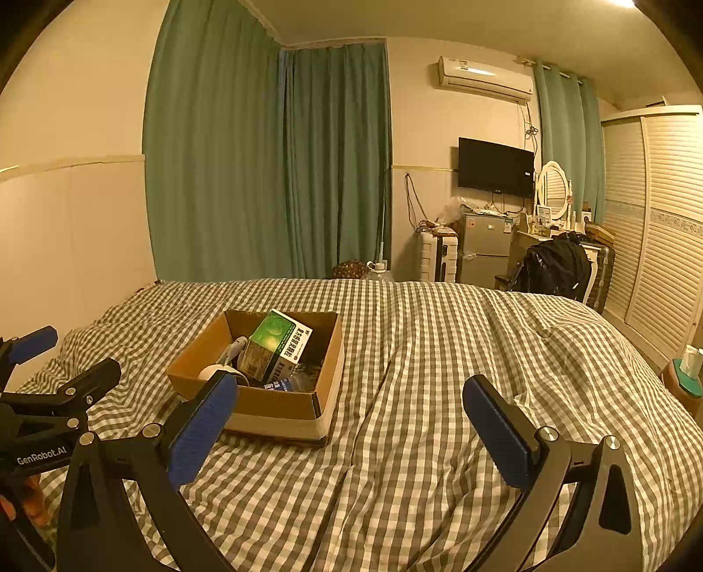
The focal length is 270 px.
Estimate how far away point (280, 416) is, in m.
0.295
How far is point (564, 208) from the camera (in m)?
1.842
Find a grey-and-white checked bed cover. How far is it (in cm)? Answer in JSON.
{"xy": [406, 489], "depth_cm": 23.7}
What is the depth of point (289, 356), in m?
0.376
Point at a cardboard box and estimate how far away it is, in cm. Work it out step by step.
Pixel: (277, 344)
Endpoints: (250, 336), (298, 362)
Span in pixels = √((298 − 250)² + (362 − 336)²) = 55 px
True span ≈ 7.8 cm
Distance = focal length × true span ÷ span in pixels = 270 × 7.8 ÷ 55 = 38.3 cm
